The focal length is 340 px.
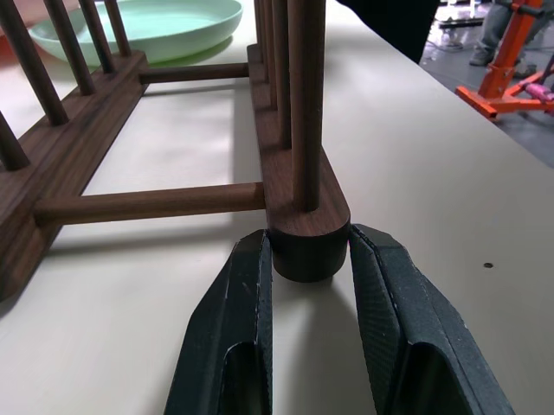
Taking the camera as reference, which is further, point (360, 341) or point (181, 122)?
point (181, 122)

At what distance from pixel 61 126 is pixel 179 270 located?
96 millimetres

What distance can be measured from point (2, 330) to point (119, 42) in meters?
0.210

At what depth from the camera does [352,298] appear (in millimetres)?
107

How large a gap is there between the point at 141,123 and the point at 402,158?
6.07 inches

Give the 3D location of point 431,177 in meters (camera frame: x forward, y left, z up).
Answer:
(0.157, -0.071, 0.014)

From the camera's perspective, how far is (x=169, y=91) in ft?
0.820

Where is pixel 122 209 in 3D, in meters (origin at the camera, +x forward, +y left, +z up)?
(0.117, 0.053, 0.000)

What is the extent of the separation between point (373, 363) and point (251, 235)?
45mm

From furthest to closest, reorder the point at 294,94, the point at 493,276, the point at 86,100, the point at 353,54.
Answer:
1. the point at 353,54
2. the point at 86,100
3. the point at 493,276
4. the point at 294,94

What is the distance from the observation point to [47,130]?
153 mm

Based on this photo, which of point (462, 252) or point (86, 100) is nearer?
point (462, 252)

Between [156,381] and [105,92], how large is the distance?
0.164 meters

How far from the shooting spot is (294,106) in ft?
0.283

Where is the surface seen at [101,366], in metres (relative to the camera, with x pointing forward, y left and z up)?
(0.095, 0.049, -0.044)

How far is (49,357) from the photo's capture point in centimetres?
9.7

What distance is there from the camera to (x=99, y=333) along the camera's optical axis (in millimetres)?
102

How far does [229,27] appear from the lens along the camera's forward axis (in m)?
0.312

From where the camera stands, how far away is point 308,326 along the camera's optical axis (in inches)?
3.93

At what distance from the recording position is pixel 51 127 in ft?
0.509

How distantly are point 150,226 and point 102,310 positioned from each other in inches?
1.52

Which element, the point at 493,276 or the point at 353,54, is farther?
the point at 353,54

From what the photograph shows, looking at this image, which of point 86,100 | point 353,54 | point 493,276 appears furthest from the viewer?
point 353,54
